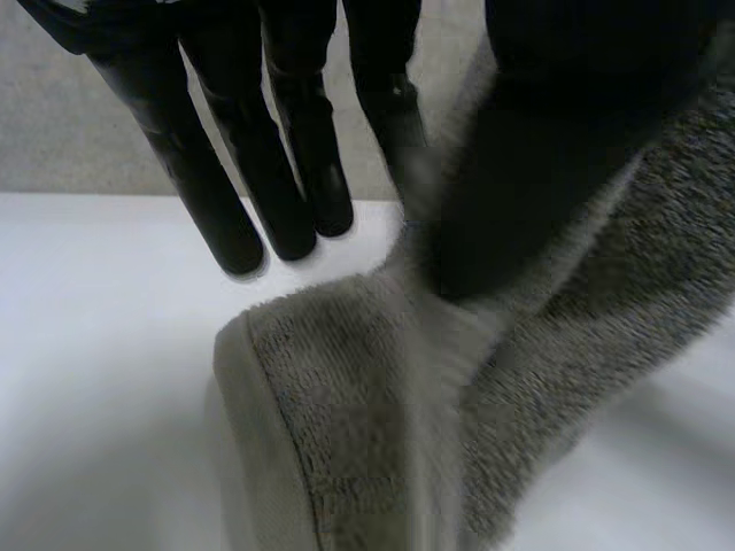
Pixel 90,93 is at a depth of 54 centimetres.
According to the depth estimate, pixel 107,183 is 58 centimetres from the camera.
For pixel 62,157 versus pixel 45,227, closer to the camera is pixel 45,227.
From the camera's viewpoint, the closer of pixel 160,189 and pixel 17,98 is pixel 17,98.
